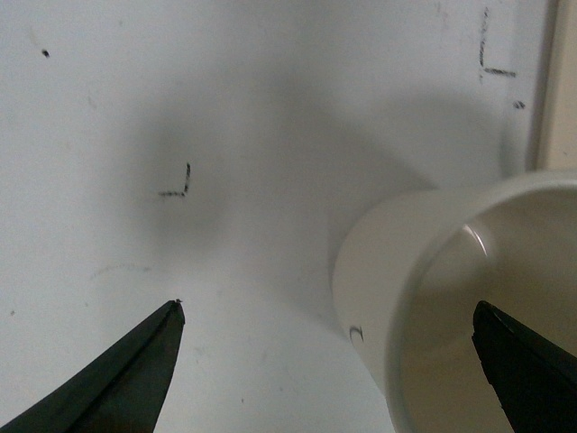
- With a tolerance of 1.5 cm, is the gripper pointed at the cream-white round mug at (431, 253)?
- no
